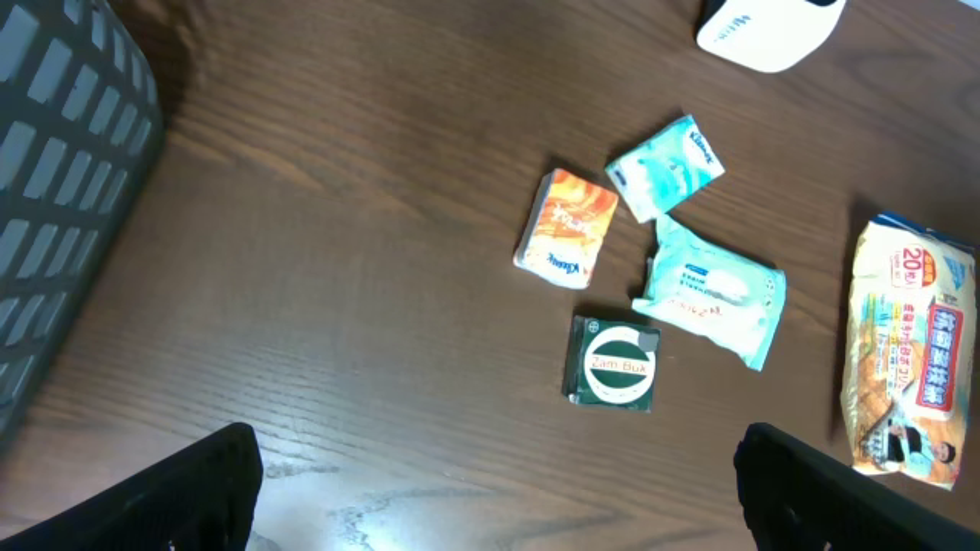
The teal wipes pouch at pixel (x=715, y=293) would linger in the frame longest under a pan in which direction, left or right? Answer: right
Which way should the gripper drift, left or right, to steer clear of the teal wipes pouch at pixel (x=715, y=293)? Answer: left
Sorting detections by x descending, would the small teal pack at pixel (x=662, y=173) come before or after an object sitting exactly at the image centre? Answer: before
